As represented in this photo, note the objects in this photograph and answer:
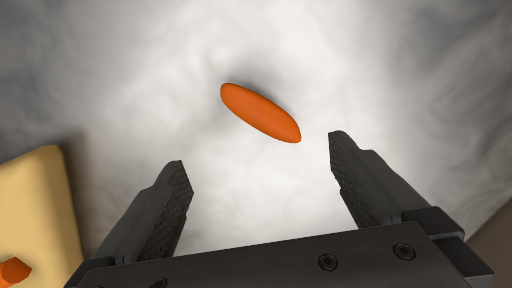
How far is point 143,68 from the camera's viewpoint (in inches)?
8.78

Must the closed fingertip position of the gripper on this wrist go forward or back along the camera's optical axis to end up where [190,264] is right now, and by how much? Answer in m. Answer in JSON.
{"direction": "back", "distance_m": 0.090}

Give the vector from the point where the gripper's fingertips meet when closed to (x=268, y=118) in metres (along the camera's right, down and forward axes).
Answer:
(0.012, -0.038, 0.070)

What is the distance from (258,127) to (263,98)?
0.096ft

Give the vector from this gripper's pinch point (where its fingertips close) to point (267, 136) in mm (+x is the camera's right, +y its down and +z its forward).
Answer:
(12, -22, 102)

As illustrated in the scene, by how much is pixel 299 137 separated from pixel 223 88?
0.297ft

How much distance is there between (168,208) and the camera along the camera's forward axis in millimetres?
123

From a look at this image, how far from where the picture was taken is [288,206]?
0.974 feet

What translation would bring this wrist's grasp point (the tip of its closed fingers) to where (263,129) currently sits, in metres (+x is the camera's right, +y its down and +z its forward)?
(0.007, -0.028, 0.079)

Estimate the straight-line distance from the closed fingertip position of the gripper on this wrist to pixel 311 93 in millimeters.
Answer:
118

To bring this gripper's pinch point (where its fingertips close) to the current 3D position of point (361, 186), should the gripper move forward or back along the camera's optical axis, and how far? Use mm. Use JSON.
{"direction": "back", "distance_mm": 59}

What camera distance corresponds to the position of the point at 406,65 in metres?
0.22

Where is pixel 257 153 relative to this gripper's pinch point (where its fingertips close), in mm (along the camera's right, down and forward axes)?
(1, -3, 111)

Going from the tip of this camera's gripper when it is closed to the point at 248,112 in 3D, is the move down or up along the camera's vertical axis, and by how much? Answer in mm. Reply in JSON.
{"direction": "up", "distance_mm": 44}

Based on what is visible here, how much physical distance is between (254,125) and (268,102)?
0.03 meters

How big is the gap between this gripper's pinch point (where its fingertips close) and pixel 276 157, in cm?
11.5

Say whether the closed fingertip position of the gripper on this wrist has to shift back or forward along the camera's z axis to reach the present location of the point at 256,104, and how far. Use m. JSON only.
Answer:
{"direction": "forward", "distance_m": 0.066}

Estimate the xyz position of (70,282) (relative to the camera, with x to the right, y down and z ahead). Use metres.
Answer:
(-0.061, 0.046, 0.076)

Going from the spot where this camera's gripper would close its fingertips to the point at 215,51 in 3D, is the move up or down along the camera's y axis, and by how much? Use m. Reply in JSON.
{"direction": "up", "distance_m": 0.101}

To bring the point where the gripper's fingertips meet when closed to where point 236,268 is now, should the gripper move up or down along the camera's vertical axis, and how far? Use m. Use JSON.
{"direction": "down", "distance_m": 0.018}
